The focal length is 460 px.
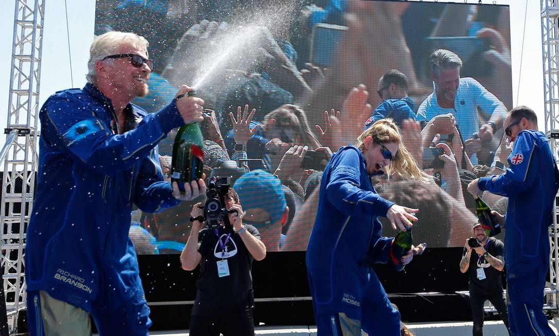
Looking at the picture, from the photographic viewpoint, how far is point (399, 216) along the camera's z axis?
188cm

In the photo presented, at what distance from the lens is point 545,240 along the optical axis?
115 inches

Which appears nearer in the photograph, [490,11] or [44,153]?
[44,153]

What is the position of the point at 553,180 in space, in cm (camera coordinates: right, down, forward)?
(183, 8, 307)

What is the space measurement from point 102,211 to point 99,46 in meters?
0.65

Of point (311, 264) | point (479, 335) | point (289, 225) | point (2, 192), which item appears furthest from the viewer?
point (289, 225)

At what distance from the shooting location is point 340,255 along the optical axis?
2.24 meters

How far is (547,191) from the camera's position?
303cm

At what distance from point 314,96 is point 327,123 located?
59 cm

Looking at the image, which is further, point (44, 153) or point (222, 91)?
point (222, 91)

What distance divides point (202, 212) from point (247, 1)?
22.2 feet

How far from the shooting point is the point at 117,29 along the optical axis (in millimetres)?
8383

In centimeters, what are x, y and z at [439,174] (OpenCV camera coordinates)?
(299, 12, 855)

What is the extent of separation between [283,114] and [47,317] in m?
7.17

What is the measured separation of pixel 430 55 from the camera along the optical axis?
352 inches

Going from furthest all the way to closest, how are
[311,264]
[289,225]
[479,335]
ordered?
1. [289,225]
2. [479,335]
3. [311,264]

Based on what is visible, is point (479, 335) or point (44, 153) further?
point (479, 335)

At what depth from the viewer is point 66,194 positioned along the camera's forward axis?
156cm

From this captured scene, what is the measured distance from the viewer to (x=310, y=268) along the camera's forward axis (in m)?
2.30

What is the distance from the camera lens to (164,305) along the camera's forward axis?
22.2 feet

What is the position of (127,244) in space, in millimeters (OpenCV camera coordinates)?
(-584, 291, 1759)

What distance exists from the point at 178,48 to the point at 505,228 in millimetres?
6931

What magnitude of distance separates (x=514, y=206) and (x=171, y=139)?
6.60m
